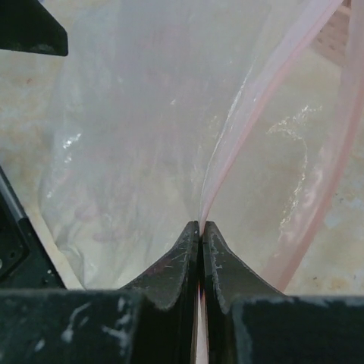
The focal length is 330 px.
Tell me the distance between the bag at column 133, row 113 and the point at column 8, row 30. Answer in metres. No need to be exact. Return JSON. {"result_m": 0.23}
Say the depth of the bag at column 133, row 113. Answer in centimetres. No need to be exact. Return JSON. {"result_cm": 40}
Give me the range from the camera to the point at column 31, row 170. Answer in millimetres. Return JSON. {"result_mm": 432}
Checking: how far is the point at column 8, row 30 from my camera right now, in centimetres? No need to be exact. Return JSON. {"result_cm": 17}
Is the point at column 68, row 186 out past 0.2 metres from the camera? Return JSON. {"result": true}
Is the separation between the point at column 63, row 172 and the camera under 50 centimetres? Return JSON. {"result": true}
